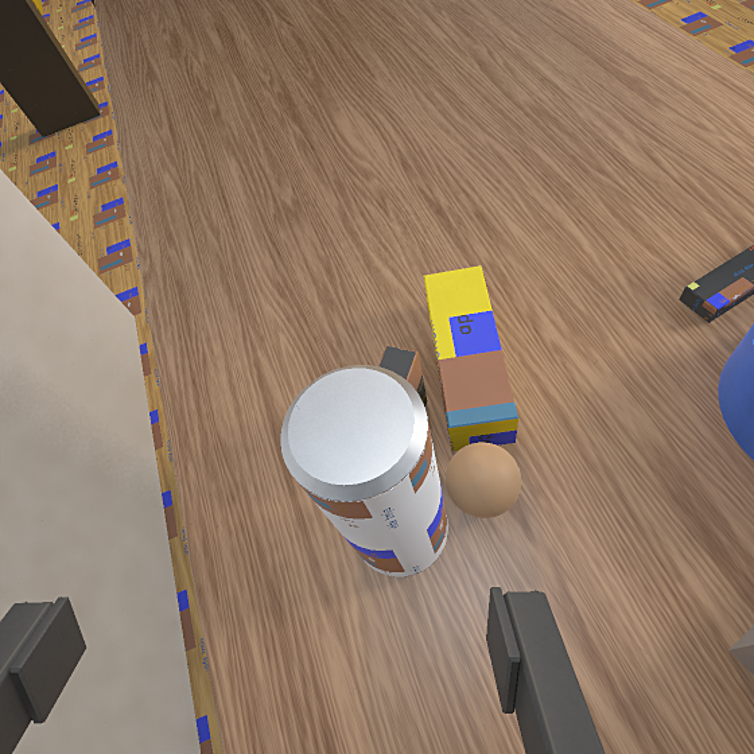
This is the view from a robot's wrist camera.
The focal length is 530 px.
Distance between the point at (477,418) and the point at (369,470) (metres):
0.127
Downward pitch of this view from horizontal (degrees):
57
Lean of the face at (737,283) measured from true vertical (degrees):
90
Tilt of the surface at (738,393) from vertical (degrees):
0
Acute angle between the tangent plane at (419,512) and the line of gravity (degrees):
0
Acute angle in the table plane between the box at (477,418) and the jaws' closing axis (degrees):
87
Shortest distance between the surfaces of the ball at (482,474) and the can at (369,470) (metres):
0.004
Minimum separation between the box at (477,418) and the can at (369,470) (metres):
0.028
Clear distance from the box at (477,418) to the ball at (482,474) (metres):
0.007
